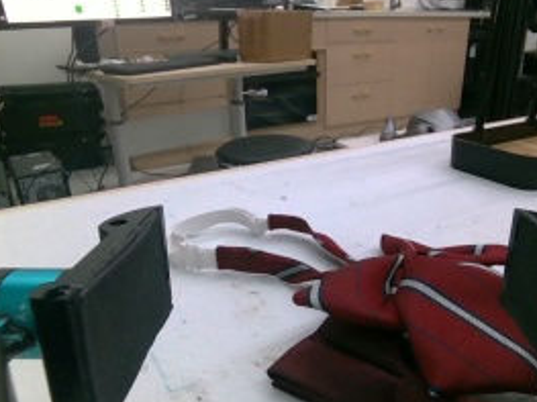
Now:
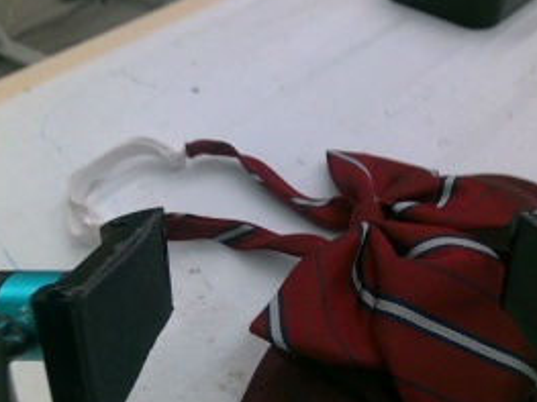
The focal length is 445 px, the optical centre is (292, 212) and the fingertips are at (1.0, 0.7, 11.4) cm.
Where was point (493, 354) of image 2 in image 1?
[498, 337]
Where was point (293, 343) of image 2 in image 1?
[326, 305]
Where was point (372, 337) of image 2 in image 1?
[394, 306]
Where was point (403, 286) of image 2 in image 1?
[426, 273]
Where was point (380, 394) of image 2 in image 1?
[394, 358]
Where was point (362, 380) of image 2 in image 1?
[380, 349]
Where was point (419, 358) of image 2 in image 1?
[432, 319]
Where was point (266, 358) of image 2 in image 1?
[300, 340]
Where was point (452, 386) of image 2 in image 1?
[458, 343]
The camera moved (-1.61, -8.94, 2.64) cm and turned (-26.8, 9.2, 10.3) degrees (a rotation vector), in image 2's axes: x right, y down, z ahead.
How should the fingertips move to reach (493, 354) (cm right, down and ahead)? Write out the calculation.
Same point in image 1: (498, 337)
Lens distortion: small
Without the rotation = (498, 337) rotated by (26.8, -9.2, -10.3) degrees = (415, 94)
Shift in y = 94 - 354 = -260 px
Pixels from centre = 94 - 212 = -118 px
Depth = (focal length * move down - pixels from centre * move ahead) / shift = (445 * (-8.94) - (-118) * 2.64) / (-260) = (-3978.3 - (-311.52)) / (-260) = -3666.78 / (-260) = 14.1 cm
Right of the camera = (x - centre x) * depth / focal length = (493 - 292) * 14.1 / 445 = 6.4 cm
Down from the camera = (y - centre y) * depth / focal length = (354 - 212) * 14.1 / 445 = 4.5 cm
Offset = (right, down, depth) - fingertips = (6.4, 4.5, 14.1) - (1.0, 0.7, 11.4) = (5.4, 3.8, 2.7) cm
If I closed now, would that point be between the fingertips? no
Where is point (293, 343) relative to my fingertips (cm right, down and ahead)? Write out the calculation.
Same point in image 1: (326, 305)
Lens distortion: small
Without the rotation = (326, 305) rotated by (26.8, -9.2, -10.3) degrees = (250, 92)
Shift in y = 92 - 343 = -251 px
Pixels from centre = 92 - 212 = -120 px
Depth = (focal length * move down - pixels from centre * move ahead) / shift = (445 * (-8.94) - (-120) * 2.64) / (-251) = (-3978.3 - (-316.8)) / (-251) = -3661.5 / (-251) = 14.6 cm
Right of the camera = (x - centre x) * depth / focal length = (293 - 292) * 14.6 / 445 = 0.0 cm
Down from the camera = (y - centre y) * depth / focal length = (343 - 212) * 14.6 / 445 = 4.3 cm
Offset = (right, down, depth) - fingertips = (0.0, 4.3, 14.6) - (1.0, 0.7, 11.4) = (-1.0, 3.6, 3.2) cm
If I closed now, would that point be between the fingertips? no
